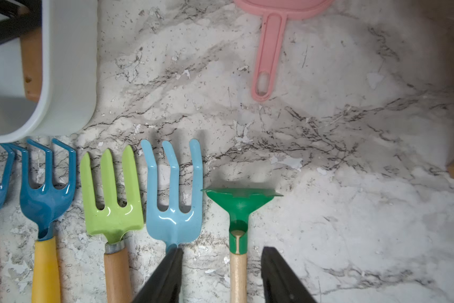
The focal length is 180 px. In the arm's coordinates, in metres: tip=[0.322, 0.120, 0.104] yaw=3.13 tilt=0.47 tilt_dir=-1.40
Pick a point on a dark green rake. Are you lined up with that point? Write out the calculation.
Dark green rake: pixel (239, 204)
Spot straight below the gripper: (226, 211)
Offset right in the image ≈ 0.014 m
Offset up in the image ≈ 0.008 m
Image right, in the arm's axes = (cos(yaw), sin(yaw)) = (cos(3.13), sin(3.13)) = (-1.000, 0.012)
Image up, in the arm's axes = (-sin(yaw), cos(yaw)) = (-0.012, -1.000)
Move = offset right · image right + offset up · image up = 0.014 · (-1.000, 0.012) + 0.008 · (-0.012, -1.000) = (-0.014, -0.008) m
Target = tip + move = (0.322, 0.120) + (-0.014, -0.008) = (0.308, 0.112) m
Distance to move = √((-0.014)² + (-0.008)²) = 0.016 m
Lined up (within 0.02 m)? 0.016 < 0.02, so yes
